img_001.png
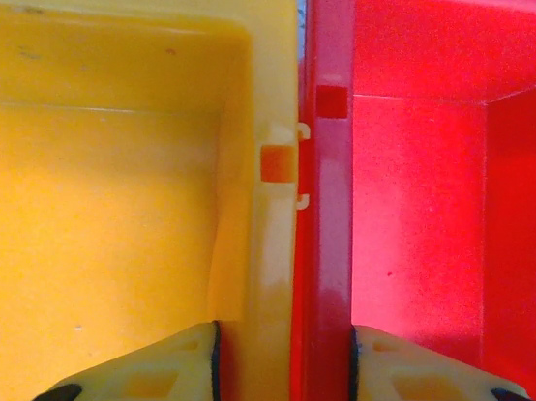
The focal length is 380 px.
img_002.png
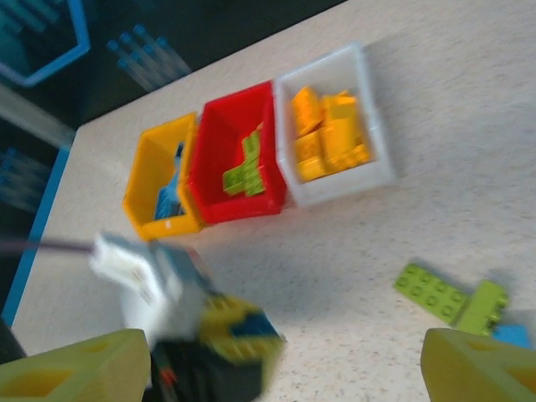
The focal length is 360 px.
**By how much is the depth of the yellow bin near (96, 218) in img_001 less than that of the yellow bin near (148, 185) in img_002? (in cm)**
46.3cm

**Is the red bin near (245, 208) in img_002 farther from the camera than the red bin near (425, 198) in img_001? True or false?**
true

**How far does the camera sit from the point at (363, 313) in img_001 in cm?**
16.2cm

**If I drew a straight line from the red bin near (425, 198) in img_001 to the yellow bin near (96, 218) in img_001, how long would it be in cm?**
13.6cm

